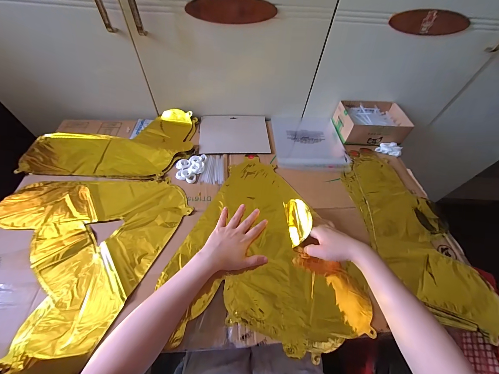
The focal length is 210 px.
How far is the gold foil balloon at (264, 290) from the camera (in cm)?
44.7
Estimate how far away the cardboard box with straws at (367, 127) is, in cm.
65.1
